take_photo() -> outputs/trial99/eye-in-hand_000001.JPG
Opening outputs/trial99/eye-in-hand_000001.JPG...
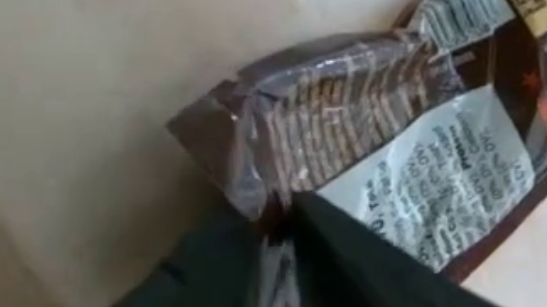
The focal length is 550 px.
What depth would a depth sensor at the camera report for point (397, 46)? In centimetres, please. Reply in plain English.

Roughly 11.6 centimetres.

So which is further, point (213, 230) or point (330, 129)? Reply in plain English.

Point (330, 129).

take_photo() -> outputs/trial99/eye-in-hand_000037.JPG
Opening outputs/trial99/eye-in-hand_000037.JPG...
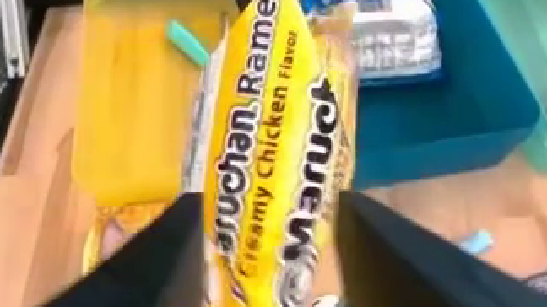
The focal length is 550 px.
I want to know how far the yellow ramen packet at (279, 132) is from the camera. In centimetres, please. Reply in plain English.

The camera is 13.6 centimetres from the yellow ramen packet at (279, 132).

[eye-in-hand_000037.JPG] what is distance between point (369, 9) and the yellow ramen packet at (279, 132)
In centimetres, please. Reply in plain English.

About 39.0 centimetres, straight-line.

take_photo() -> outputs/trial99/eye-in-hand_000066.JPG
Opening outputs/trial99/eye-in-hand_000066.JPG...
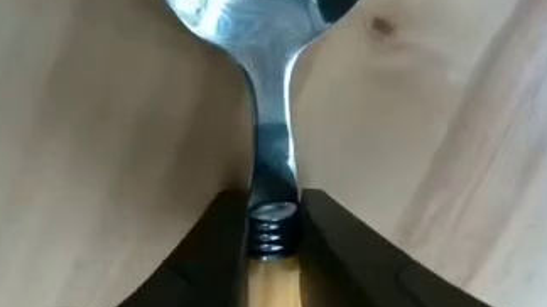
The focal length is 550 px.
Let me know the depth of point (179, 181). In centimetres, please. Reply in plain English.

Close to 9.9 centimetres.

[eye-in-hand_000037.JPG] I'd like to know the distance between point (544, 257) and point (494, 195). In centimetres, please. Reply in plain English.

About 6.0 centimetres apart.

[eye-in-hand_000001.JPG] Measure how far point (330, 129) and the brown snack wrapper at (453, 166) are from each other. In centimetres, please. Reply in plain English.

Best guess: 3.3 centimetres.

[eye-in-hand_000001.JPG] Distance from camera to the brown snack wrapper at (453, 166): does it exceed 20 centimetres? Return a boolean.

False

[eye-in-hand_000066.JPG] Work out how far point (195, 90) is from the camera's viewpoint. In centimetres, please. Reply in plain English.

Somewhere near 9.3 centimetres.

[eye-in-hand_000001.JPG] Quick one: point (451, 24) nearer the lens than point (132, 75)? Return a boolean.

False

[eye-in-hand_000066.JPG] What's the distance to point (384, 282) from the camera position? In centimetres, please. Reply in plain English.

Roughly 7.3 centimetres.

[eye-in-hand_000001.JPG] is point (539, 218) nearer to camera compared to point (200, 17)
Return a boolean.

False

